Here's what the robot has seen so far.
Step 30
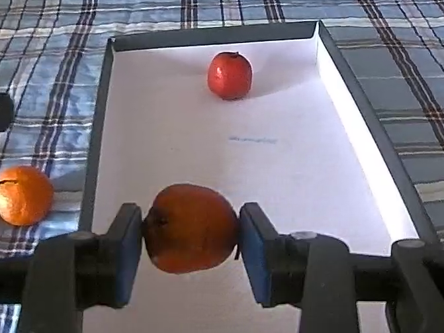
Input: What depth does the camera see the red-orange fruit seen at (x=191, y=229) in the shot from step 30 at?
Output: 131 mm.
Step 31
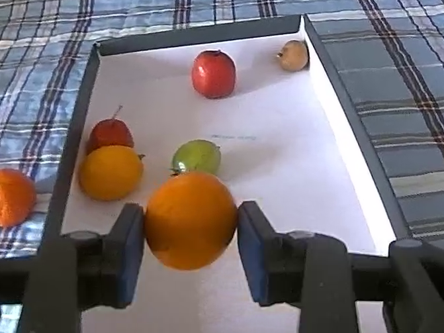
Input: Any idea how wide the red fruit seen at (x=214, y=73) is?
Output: 33 mm.
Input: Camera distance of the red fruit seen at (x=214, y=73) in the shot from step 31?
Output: 356 mm.
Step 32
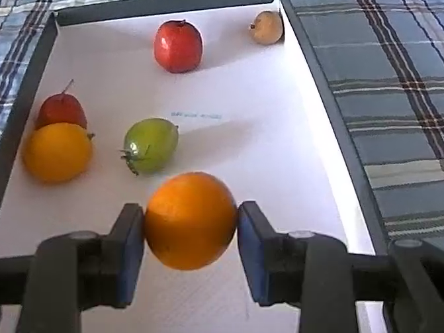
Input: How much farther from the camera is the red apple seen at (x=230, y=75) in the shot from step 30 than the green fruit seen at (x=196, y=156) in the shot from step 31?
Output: 72 mm.
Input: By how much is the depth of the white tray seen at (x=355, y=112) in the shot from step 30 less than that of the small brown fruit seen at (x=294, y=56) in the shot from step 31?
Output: 60 mm.
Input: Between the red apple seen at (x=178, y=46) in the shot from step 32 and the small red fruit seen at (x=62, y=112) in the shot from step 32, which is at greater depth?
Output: The red apple.
